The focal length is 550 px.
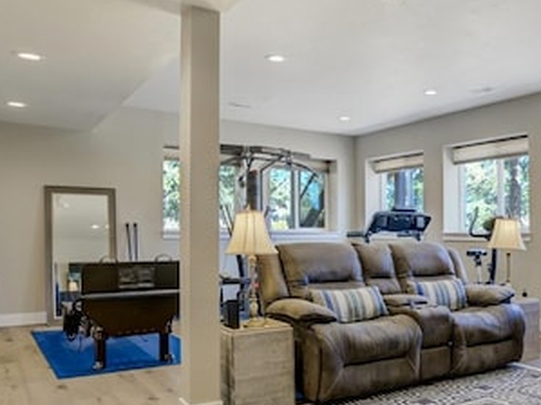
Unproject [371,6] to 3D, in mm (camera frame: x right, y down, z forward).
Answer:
(682, -1277, 3665)

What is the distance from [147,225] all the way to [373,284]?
392 cm

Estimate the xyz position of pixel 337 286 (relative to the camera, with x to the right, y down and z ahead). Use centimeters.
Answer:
(50, 62, 399)

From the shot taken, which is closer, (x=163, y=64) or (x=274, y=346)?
(x=274, y=346)

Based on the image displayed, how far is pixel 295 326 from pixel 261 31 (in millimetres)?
2217

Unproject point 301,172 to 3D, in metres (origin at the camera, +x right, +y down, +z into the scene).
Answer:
(0.51, -0.43, 8.43)

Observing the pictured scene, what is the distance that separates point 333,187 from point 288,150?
3.53 ft

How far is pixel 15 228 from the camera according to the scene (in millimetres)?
6881

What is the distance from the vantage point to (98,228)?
7.16 metres

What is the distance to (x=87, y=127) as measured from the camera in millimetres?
6994

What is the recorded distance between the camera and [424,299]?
3916 millimetres

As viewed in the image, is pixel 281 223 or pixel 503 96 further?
pixel 281 223

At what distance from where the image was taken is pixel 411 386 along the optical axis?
11.8ft

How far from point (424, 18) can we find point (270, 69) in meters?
1.79

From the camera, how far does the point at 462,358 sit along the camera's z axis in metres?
3.70

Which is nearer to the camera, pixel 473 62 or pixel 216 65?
pixel 216 65

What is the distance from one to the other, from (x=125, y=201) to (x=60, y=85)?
2.28 meters

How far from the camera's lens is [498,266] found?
5888 millimetres

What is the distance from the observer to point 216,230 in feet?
10.6

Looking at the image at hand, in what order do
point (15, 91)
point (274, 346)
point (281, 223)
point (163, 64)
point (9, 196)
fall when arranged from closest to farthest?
point (274, 346)
point (163, 64)
point (15, 91)
point (9, 196)
point (281, 223)

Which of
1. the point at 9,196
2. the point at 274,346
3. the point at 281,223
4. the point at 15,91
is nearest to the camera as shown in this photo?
the point at 274,346

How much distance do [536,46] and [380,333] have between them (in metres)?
2.65

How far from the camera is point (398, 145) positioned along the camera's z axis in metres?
7.62
